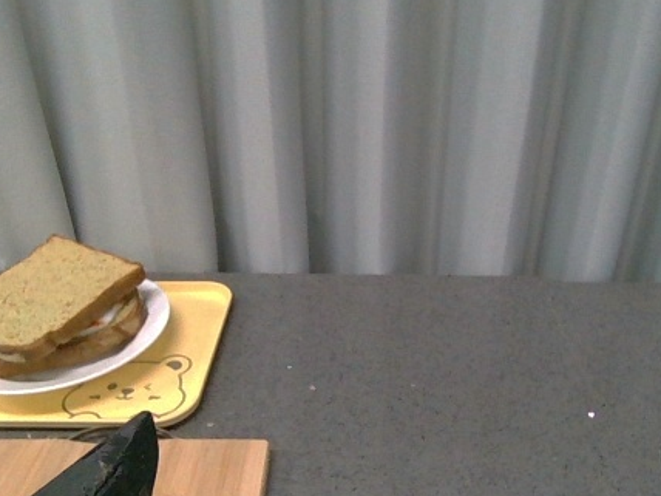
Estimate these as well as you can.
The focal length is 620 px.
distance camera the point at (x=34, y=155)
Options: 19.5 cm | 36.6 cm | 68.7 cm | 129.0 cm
68.7 cm

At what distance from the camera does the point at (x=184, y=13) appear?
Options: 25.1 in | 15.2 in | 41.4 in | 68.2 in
25.1 in

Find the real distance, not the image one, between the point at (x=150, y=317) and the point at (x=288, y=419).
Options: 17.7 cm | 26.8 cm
17.7 cm

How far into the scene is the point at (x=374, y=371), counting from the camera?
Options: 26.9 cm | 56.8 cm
56.8 cm

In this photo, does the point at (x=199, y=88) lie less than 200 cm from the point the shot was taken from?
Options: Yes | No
Yes

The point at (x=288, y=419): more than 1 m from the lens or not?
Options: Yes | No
No

